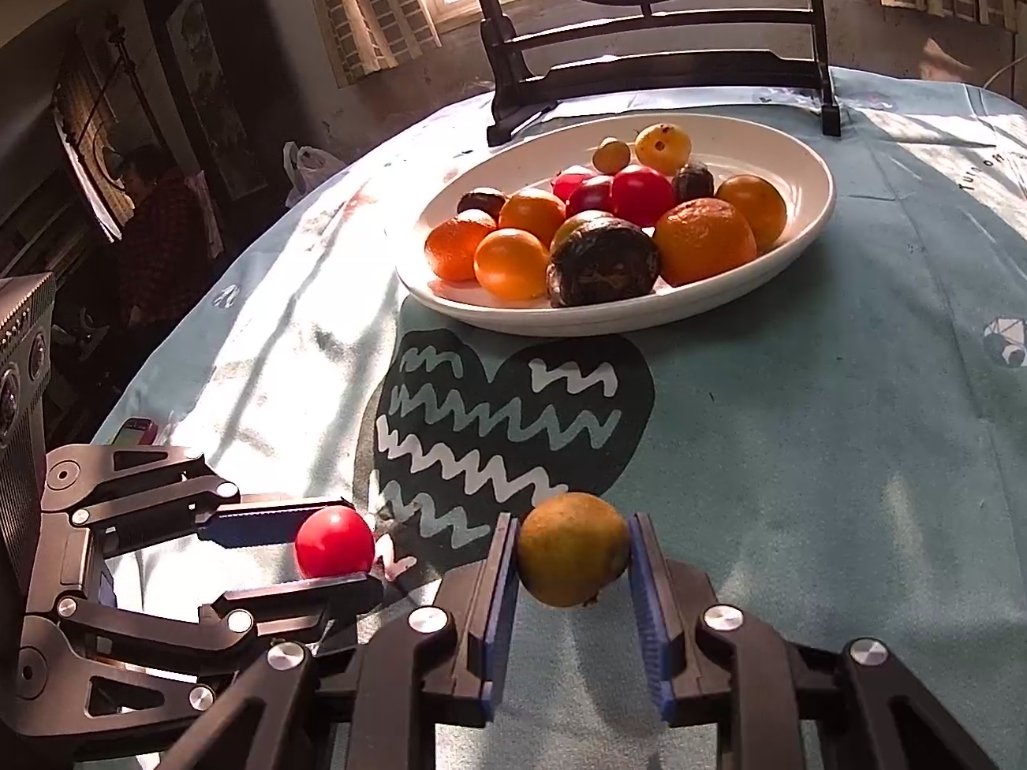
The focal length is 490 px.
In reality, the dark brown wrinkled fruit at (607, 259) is 43 mm wide.
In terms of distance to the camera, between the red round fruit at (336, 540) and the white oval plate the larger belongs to the white oval plate.
